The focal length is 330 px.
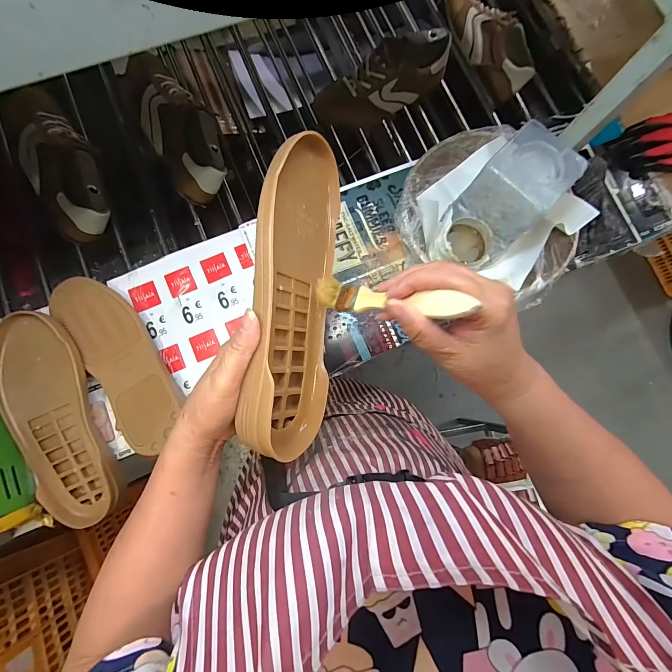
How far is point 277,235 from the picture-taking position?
26.7 cm

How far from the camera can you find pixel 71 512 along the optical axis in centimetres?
43.7

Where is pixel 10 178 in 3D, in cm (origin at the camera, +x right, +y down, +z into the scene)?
(-57.9, -27.9, 58.3)

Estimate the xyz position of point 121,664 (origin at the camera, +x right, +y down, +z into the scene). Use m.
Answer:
(-0.144, 0.221, 0.220)

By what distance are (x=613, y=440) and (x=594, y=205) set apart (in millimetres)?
405

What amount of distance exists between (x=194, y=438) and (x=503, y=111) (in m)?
0.789

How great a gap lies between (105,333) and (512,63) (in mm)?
830

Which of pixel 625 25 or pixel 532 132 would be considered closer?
pixel 532 132

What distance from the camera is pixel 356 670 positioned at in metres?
0.164

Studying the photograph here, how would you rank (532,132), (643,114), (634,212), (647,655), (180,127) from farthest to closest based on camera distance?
(643,114)
(634,212)
(180,127)
(532,132)
(647,655)

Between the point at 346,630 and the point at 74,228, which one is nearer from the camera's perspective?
the point at 346,630

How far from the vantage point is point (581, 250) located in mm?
536

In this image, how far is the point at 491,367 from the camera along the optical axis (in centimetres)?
22.3

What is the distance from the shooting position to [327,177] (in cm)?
33.4

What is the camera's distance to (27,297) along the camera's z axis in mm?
652

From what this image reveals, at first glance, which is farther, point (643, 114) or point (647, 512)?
point (643, 114)

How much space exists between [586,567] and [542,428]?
0.331 feet

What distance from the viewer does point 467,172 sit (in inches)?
21.16

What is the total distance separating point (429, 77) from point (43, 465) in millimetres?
860

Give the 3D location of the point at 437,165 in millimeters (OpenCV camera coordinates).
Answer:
(167, -281, 539)

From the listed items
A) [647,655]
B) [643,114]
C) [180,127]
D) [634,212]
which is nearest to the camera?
[647,655]

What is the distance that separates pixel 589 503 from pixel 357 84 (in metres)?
0.660

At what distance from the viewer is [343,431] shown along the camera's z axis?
1.196 feet
